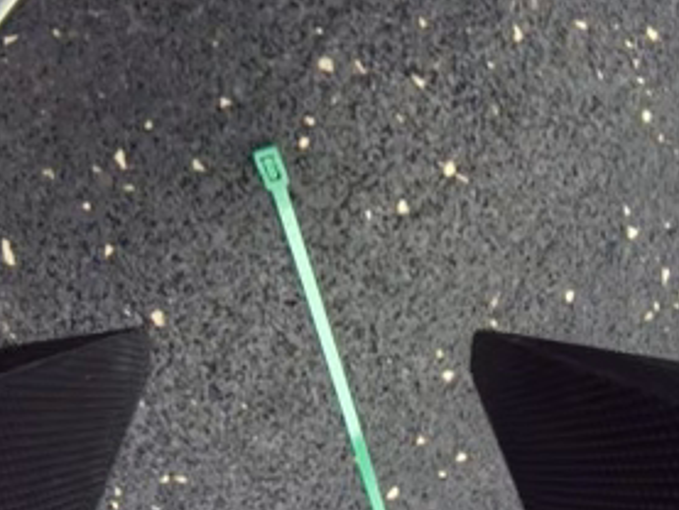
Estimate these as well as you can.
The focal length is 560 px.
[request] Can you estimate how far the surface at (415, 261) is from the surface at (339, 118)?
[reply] 58 mm
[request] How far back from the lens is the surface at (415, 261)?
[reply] 201 mm
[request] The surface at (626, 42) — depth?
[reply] 196 mm
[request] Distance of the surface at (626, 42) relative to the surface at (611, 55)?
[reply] 10 mm
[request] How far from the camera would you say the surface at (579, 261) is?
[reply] 214 mm
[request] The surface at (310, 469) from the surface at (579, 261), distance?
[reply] 138 mm
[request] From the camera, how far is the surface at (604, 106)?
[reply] 201 mm
